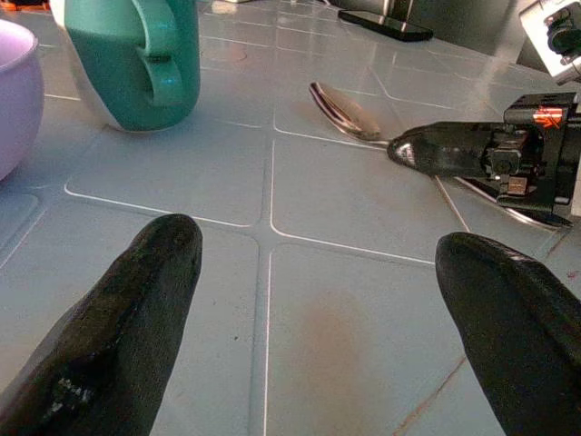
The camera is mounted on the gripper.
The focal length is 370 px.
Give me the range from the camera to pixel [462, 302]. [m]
0.089m.
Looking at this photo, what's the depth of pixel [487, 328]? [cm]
7.8cm.
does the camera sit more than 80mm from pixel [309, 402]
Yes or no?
Yes.
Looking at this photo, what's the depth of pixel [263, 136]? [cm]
25.6cm.
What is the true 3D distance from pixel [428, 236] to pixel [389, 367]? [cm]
8.3cm.
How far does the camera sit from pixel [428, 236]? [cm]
19.5cm.
